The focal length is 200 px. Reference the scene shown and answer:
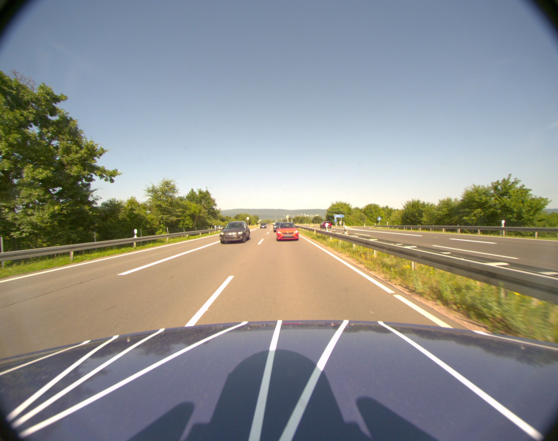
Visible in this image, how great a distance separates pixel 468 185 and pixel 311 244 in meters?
22.5

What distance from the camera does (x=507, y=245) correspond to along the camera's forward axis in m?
11.0

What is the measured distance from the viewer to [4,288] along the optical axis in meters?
5.86

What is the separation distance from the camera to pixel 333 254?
358 inches

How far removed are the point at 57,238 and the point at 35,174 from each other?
3.97 meters

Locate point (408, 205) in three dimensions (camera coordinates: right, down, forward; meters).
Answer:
(25.00, -3.37, 38.03)

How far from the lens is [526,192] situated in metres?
20.1

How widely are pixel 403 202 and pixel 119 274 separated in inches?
1724

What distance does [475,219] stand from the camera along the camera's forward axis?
2223 centimetres

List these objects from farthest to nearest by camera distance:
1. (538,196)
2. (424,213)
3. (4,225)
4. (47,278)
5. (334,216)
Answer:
(334,216), (424,213), (538,196), (4,225), (47,278)

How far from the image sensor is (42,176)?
869 cm

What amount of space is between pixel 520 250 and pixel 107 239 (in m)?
27.1

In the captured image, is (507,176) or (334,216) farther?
(334,216)

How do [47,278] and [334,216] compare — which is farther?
[334,216]

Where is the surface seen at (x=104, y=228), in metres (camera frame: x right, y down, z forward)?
(-13.61, 0.43, 15.19)

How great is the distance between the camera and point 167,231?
24.5 meters

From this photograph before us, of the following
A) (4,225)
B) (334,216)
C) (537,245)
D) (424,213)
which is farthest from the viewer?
(334,216)

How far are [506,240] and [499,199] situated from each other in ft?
32.6

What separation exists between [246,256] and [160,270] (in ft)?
11.6

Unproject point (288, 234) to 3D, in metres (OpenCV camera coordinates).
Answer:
(0.73, 0.97, 16.50)

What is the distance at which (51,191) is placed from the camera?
10374mm

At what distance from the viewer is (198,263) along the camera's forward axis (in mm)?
8359

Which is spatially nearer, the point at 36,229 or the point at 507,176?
the point at 36,229
